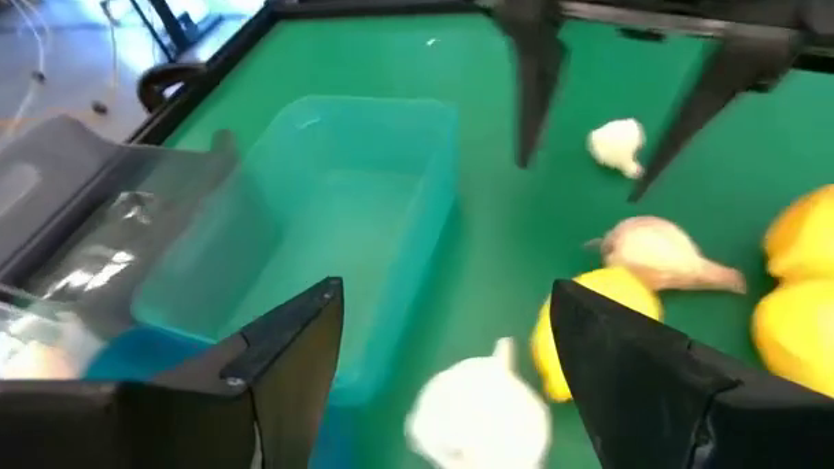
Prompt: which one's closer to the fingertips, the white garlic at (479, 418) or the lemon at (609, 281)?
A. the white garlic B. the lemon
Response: A. the white garlic

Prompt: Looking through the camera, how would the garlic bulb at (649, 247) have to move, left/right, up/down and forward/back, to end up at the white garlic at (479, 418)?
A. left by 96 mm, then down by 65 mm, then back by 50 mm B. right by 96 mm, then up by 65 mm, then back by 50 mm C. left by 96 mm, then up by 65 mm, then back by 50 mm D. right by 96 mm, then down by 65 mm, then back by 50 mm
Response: A. left by 96 mm, then down by 65 mm, then back by 50 mm

